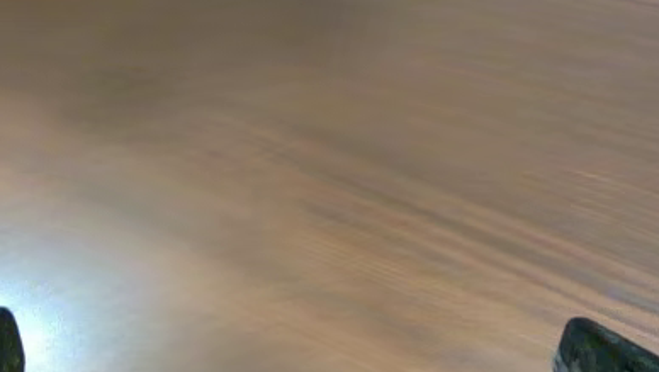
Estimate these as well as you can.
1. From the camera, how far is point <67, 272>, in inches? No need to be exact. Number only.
15
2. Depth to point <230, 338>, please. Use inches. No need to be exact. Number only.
14
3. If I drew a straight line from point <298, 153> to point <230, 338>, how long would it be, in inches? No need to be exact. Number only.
5
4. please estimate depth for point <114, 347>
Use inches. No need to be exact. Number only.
14
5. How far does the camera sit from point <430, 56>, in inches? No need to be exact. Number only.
14
